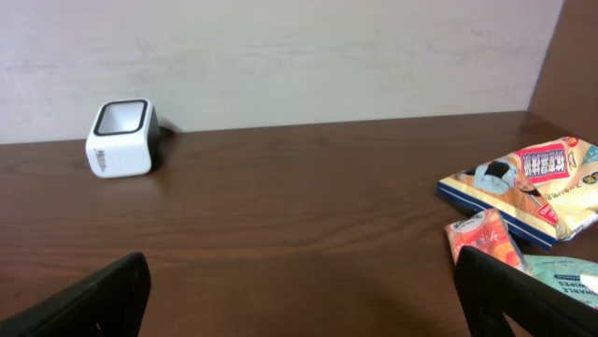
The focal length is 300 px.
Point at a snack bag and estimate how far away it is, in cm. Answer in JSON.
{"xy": [505, 183], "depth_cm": 33.1}
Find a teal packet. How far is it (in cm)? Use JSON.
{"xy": [557, 271], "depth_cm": 26.4}
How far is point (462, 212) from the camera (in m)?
0.37
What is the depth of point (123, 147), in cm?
43.3
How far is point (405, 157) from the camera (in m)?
0.49
